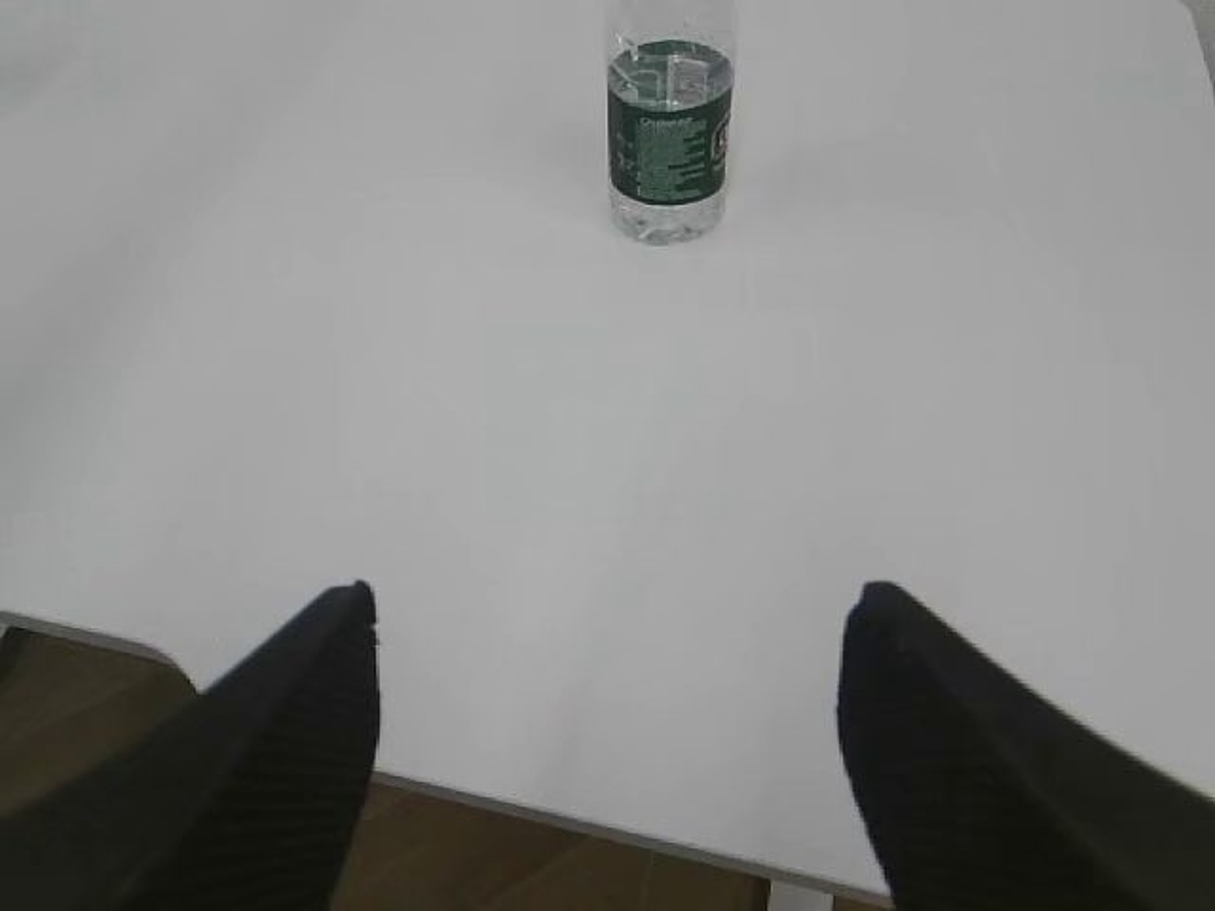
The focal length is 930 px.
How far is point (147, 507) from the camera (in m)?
0.396
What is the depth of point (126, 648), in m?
0.370
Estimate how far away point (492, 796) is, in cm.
32.2
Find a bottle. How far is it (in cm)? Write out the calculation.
Position in the image: (669, 131)
Endpoints: (606, 122), (729, 122)
Apparent size = 729 - 606 = 123 px
True size ≈ 5.9 cm
Distance = focal length × true size / apparent size = 930 × 5.9 / 123 = 44.6 cm
